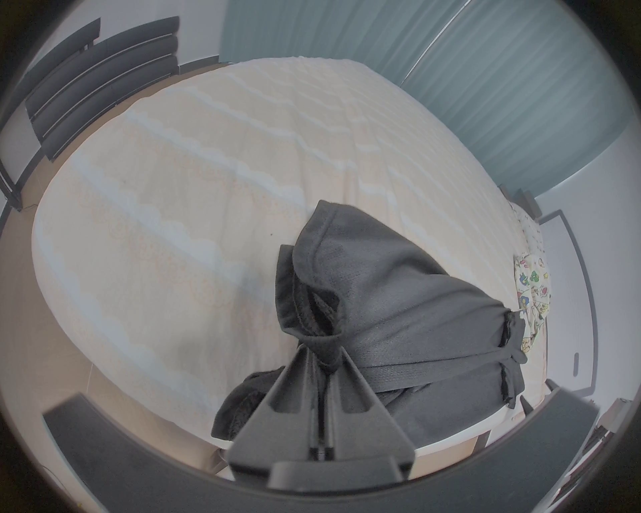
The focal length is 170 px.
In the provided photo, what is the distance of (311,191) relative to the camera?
0.147 meters

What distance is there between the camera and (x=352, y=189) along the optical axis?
166 millimetres

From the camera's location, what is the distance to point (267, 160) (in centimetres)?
14.3

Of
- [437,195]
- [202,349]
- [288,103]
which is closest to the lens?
[202,349]

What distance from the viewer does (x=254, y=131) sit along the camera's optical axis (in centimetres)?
15.2

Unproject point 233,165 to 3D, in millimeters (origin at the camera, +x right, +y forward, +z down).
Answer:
(-73, 128, -77)

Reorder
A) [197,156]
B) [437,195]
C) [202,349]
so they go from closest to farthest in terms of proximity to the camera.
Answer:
[202,349]
[197,156]
[437,195]

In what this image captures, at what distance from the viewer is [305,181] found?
14.9 centimetres

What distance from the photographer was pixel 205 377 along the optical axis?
75mm

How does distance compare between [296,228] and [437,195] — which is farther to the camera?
[437,195]

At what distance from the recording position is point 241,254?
107 mm

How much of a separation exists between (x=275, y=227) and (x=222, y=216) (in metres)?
0.039

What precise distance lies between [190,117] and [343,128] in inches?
7.66

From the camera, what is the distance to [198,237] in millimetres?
98

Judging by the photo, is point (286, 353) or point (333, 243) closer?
point (286, 353)

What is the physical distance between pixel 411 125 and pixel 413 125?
0.058ft

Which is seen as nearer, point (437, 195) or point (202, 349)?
point (202, 349)

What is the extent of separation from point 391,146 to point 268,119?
0.667ft

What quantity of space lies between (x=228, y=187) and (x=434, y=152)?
47.8cm

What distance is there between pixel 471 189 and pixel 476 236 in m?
0.235

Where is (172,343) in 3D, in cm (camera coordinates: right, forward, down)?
(-8.3, 7.4, 4.9)

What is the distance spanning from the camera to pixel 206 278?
0.305 ft

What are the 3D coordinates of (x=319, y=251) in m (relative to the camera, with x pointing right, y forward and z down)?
(0.000, 0.117, -0.003)
